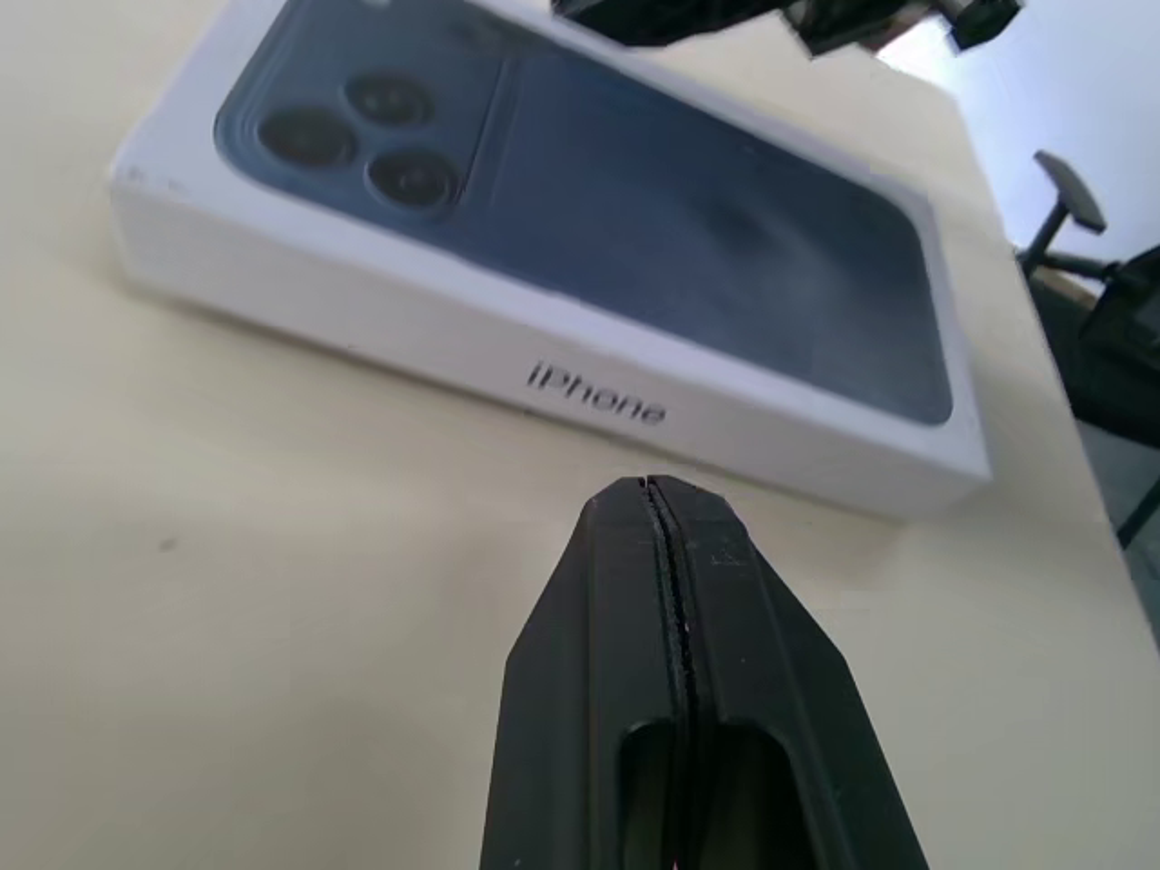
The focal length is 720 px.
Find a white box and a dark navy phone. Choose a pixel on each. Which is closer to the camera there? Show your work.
White box: at (211, 236), depth: about 12.0 cm
Dark navy phone: at (428, 118), depth: about 14.4 cm
Depths: 12.0 < 14.4
Closer to the camera: white box
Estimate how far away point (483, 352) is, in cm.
13.5
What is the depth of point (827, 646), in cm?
6.7
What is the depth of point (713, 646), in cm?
6.2
